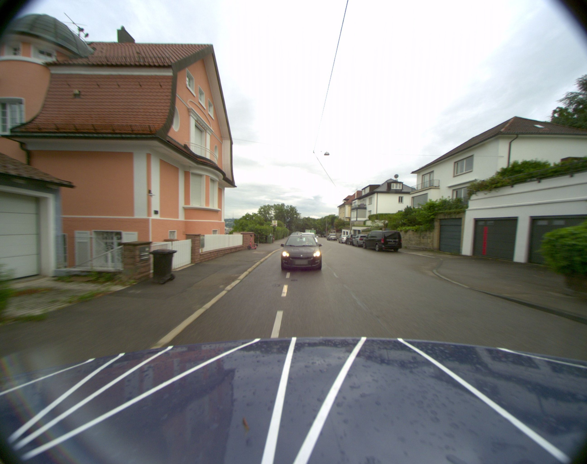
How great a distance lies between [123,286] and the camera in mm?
5366

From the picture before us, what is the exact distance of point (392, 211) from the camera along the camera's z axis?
47.0 metres

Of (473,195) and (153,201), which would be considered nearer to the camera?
(153,201)

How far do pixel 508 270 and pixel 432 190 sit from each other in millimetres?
19242

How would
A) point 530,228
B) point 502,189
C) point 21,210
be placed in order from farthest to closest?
point 502,189, point 530,228, point 21,210

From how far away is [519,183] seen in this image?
11.3 m

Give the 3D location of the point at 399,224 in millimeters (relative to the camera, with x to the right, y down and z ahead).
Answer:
(12846, -1249, 25232)

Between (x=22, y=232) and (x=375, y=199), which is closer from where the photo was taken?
(x=22, y=232)

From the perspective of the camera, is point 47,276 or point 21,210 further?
point 47,276

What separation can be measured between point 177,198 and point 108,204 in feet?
8.97

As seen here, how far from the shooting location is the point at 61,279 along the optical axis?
214 inches

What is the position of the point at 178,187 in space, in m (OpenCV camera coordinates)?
(-6.04, -2.40, 10.71)

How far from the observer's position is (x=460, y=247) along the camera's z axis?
1530 cm

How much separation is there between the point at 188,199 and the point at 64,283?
22.0 ft

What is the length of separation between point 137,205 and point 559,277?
13.5 meters

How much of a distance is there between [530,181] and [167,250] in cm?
1747

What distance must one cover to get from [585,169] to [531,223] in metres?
2.78

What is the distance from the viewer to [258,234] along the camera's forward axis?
2448 centimetres

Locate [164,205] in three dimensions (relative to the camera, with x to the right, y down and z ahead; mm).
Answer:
(-6113, -1365, 9682)

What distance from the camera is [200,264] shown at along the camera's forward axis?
9.15 meters

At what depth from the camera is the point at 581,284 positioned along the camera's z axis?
4.52 m

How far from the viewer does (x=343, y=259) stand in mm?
12894

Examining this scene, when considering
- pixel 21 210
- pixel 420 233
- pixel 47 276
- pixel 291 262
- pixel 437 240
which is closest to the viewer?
pixel 21 210
